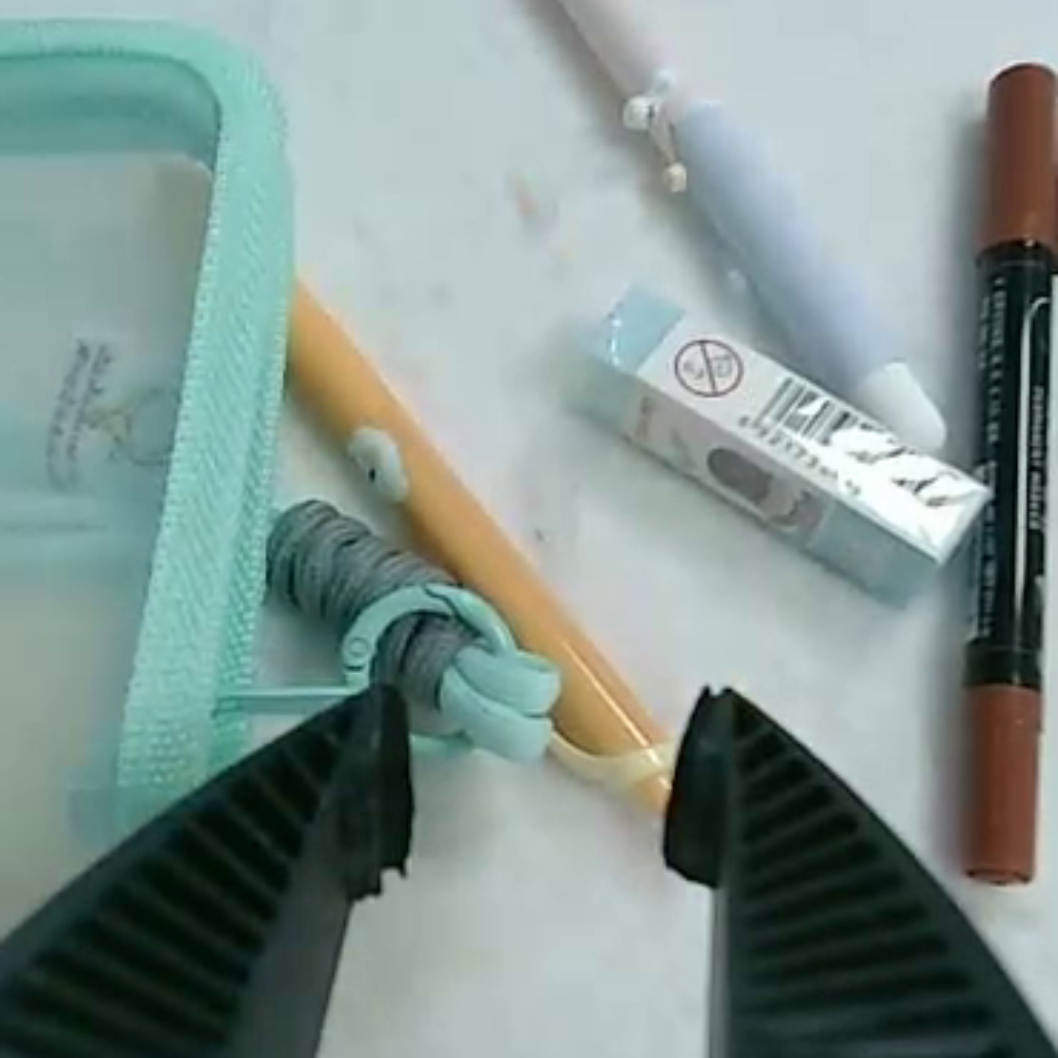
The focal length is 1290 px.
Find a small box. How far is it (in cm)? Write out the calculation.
Position in the image: (701, 398)
Edges: (593, 343), (952, 551)
Size in the image = √((952 − 593)² + (551 − 343)²) = 415 px
Actual size ≈ 6.1 cm
Depth = focal length × actual size / size in the image = 1290 × 6.1 / 415 = 19.0 cm
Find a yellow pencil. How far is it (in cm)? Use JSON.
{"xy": [338, 384], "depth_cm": 20.2}
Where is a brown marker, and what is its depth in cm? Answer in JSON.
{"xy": [1033, 181], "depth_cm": 21.3}
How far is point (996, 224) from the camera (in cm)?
21.3
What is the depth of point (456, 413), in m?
0.21
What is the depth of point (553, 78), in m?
0.24
